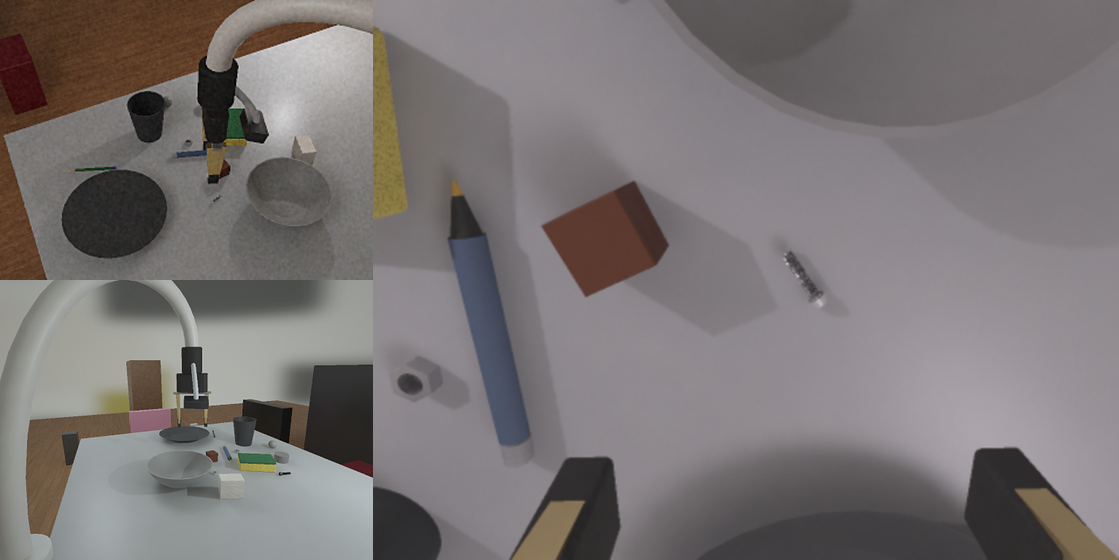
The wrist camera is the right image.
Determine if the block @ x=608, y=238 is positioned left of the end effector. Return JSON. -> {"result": true}
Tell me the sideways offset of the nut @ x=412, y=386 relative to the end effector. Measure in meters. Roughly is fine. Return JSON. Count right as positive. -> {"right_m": -0.16}
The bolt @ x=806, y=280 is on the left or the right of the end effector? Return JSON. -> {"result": "right"}
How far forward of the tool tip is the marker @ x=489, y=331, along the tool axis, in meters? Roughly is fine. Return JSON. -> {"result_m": 0.09}
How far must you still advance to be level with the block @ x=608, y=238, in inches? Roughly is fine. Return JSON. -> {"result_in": 3}
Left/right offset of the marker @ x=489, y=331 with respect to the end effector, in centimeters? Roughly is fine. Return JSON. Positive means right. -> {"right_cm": -11}
